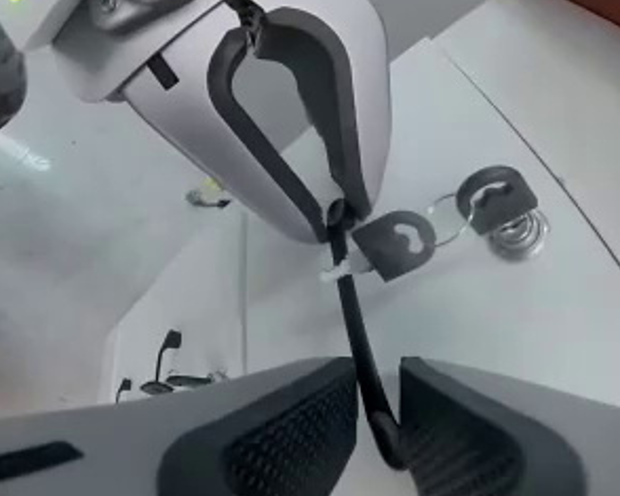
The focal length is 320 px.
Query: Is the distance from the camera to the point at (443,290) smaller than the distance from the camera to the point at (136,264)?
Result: yes
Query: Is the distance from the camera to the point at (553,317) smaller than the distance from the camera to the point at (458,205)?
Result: yes
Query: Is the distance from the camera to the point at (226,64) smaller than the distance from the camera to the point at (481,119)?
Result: yes
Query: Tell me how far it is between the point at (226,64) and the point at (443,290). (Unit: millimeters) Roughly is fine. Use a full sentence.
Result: distance from the point at (226,64) to the point at (443,290) is roughly 128 millimetres
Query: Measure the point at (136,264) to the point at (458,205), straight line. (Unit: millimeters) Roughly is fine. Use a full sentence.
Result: Taking depth into account, the point at (136,264) and the point at (458,205) are 679 millimetres apart.
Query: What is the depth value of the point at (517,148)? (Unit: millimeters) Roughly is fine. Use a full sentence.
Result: The camera is separated from the point at (517,148) by 125 millimetres.
